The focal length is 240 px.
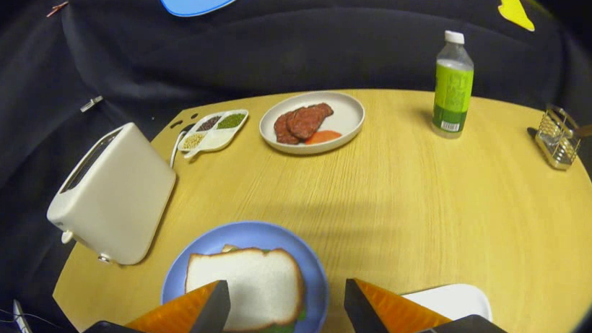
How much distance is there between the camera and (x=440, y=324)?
6.8 cm

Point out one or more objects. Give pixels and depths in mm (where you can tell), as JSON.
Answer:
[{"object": "green-labelled bottle", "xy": [453, 84], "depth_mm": 274}, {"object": "white rectangular tray", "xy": [455, 300], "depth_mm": 156}, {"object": "round blue plate", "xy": [313, 277], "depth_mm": 213}, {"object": "wire rack", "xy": [558, 137]}, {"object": "white plastic toaster", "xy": [112, 195], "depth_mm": 264}]

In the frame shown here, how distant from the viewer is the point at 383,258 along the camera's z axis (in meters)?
0.226

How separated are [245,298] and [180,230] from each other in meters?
0.187

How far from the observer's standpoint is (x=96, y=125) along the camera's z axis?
729 millimetres

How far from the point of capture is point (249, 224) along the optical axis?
0.270 metres

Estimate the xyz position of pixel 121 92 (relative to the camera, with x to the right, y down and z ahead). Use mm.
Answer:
(-711, -386, 742)

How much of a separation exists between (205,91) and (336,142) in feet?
1.839

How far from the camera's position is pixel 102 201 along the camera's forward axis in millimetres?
244

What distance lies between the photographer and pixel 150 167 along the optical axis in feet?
1.168

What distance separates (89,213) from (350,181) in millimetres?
367

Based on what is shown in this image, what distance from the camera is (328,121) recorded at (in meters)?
0.455

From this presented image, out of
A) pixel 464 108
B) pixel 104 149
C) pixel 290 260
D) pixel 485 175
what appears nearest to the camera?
pixel 290 260

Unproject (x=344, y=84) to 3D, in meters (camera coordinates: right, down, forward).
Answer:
(0.131, -0.259, 0.599)

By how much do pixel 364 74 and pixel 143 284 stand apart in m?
0.697

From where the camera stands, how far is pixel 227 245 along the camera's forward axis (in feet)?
0.855

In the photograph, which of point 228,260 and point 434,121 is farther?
point 434,121

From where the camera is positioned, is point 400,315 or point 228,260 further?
point 228,260
